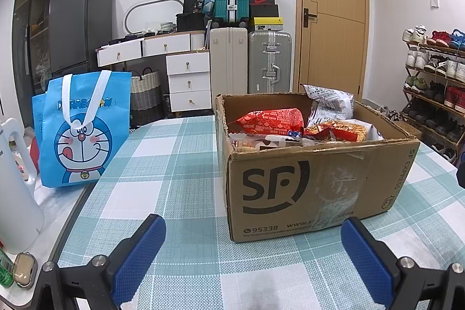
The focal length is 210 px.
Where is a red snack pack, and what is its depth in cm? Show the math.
Position in the image: (286, 122)
Opposite edges: (231, 122), (303, 122)
Span in the image = 303 - 231 = 72 px
Real span ~ 6.7 cm
Distance = focal length * real span / span in the image = 210 * 6.7 / 72 = 19.5 cm
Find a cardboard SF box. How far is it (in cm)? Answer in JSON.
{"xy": [278, 192], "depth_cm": 16.1}
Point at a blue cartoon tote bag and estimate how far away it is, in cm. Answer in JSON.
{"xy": [87, 108], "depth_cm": 32.2}
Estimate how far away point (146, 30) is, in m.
1.439
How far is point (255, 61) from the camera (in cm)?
152.9
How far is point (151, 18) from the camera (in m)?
1.490
